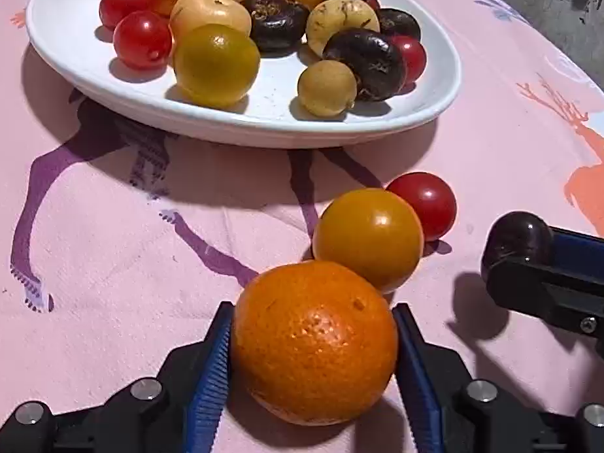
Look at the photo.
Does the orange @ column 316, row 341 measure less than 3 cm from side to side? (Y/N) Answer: N
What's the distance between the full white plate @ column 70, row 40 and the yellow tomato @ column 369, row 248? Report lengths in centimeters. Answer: 18.2
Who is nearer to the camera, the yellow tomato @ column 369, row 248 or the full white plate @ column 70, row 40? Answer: yellow tomato
